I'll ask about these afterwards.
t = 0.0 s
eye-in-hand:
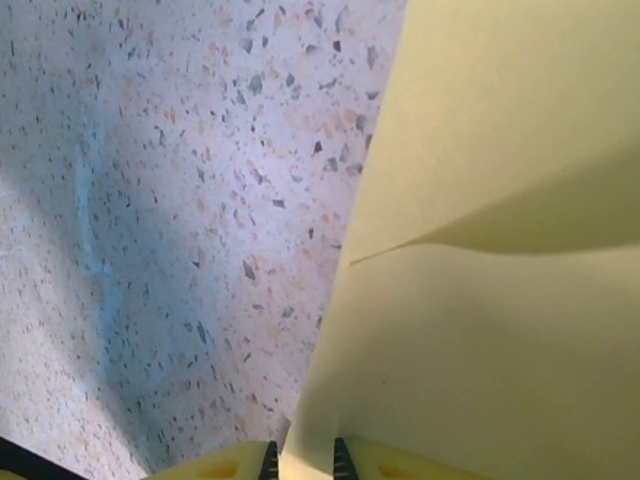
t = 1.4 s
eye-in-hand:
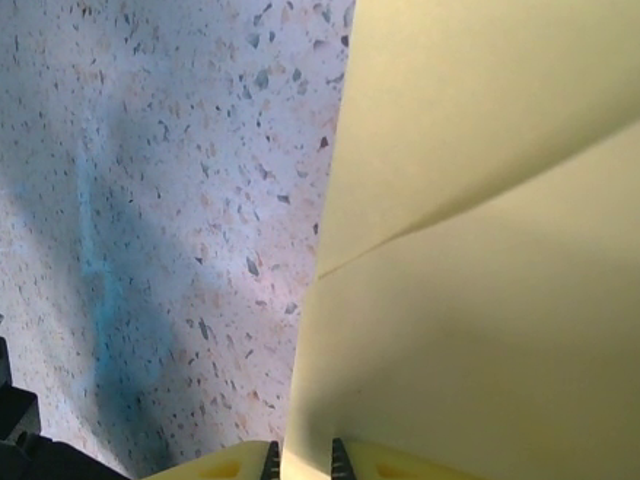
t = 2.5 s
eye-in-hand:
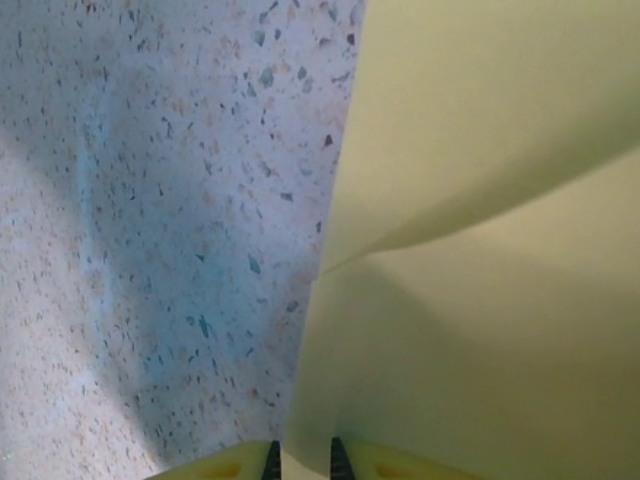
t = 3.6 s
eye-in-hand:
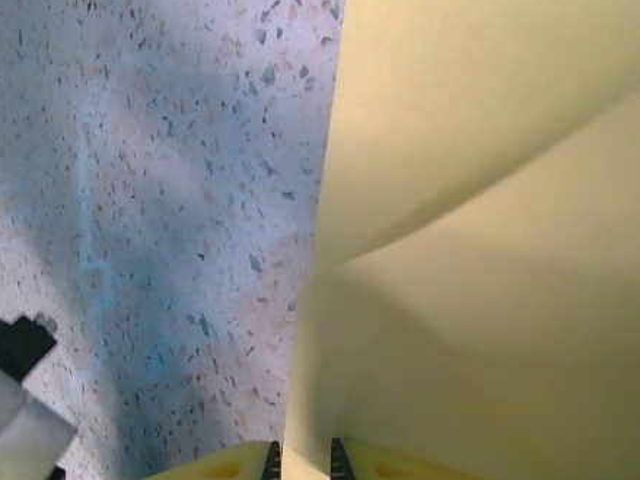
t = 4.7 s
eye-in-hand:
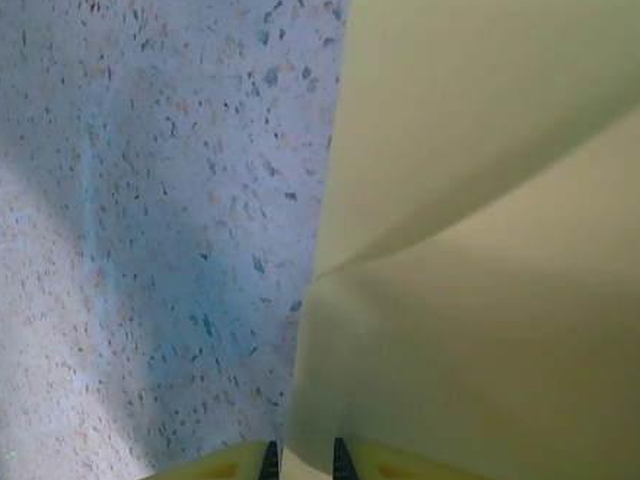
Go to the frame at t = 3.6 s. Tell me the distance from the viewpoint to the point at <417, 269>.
74mm
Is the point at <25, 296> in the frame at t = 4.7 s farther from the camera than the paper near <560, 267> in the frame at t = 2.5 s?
Yes
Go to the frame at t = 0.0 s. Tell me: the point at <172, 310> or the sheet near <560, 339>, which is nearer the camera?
The sheet near <560, 339>
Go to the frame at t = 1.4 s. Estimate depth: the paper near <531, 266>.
64mm
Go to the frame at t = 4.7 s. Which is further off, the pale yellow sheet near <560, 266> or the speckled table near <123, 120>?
The speckled table
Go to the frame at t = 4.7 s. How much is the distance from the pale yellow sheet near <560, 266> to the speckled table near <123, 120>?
120mm
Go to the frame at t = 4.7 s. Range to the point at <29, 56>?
194mm
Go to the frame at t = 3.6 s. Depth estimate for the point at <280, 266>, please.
105mm
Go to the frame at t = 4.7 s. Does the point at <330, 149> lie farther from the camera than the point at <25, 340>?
No
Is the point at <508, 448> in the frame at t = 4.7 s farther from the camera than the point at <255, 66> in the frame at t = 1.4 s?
No
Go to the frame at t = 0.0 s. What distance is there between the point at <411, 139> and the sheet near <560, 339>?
30mm
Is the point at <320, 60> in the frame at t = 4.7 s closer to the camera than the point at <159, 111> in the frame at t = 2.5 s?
Yes
